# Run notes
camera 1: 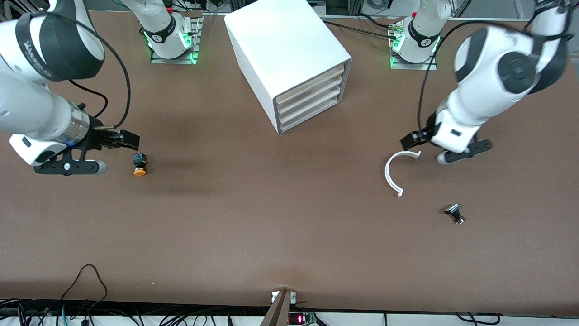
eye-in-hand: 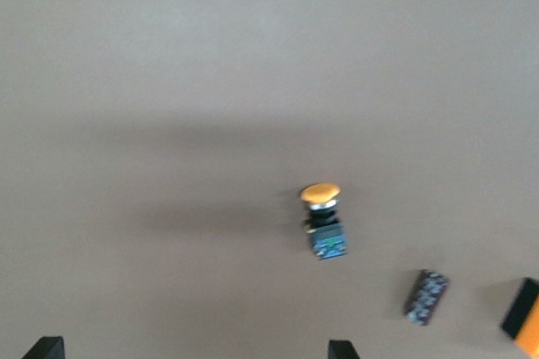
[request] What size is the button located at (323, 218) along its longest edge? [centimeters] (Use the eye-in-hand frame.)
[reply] Around 8.6cm.
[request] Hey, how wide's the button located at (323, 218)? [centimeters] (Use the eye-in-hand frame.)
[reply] Around 3.7cm.
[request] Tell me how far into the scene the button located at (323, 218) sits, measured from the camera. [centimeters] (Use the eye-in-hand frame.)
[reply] Around 49.3cm.
